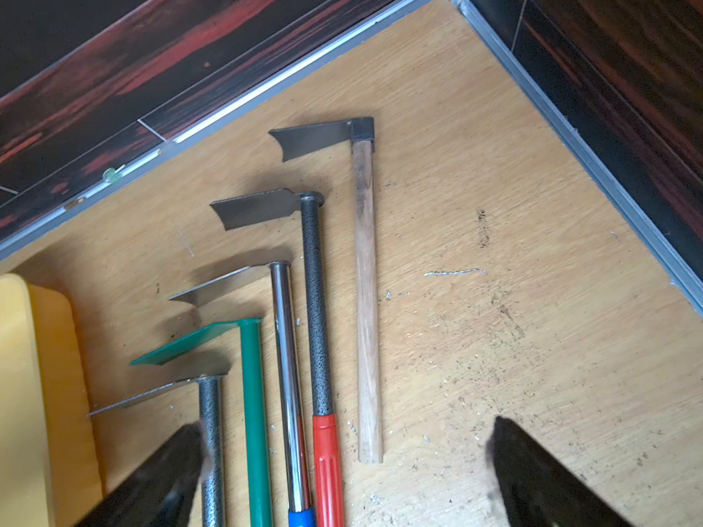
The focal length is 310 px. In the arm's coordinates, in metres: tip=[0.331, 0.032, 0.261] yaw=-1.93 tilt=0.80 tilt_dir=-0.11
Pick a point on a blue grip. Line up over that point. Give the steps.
Blue grip: pixel (301, 520)
Where the gripper would land: (399, 389)
Offset right in the image: about -0.098 m
Offset up in the image: about -0.113 m
Image right, in the arm's axes = (cos(yaw), sin(yaw)) = (cos(-1.93), sin(-1.93)) = (-0.352, -0.936)
Image up, in the arm's axes = (-sin(yaw), cos(yaw)) = (0.936, -0.352)
Move = offset right * image right + offset up * image up = -0.098 * (-0.352, -0.936) + (-0.113) * (0.936, -0.352) = (-0.071, 0.132) m
Target = tip + move = (0.331, 0.032) + (-0.071, 0.132) = (0.260, 0.164) m
Distance to move = sqrt((-0.071)^2 + 0.132^2) = 0.150 m
Lined up to begin with (within 0.02 m)? 0.150 >= 0.02, so no
